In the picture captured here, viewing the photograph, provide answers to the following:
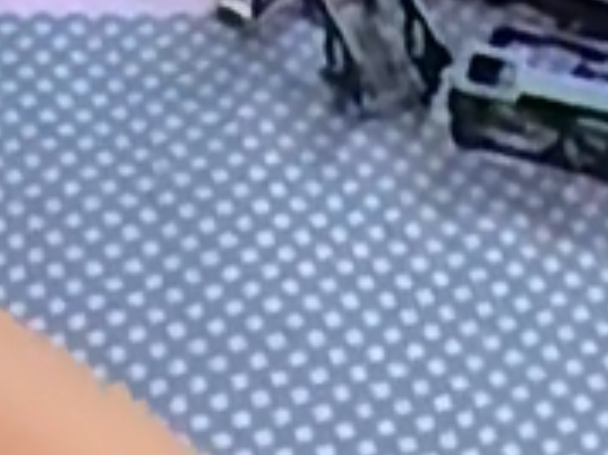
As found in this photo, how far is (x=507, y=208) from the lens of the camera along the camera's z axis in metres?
0.358

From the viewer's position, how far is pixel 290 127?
1.197ft

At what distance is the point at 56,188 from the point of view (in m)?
0.351

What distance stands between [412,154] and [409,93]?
0.016m

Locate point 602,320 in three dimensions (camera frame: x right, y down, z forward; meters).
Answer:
(0.052, 0.016, 0.340)

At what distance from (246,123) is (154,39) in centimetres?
3.0

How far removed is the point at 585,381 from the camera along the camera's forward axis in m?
0.330

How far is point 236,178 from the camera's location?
35.4 cm

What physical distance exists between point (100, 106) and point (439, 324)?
0.079 m

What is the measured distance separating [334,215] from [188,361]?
0.144 ft

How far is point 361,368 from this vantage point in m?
0.327

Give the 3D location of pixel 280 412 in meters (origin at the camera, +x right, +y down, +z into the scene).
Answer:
(-0.004, 0.031, 0.320)

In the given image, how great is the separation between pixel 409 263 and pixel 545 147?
38 millimetres

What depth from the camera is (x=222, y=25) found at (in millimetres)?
384

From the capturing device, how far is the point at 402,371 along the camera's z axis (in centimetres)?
32.8

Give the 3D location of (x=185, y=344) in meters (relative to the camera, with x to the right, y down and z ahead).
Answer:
(-0.020, 0.020, 0.328)

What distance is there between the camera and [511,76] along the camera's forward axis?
367 millimetres

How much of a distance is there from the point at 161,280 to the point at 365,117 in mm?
57
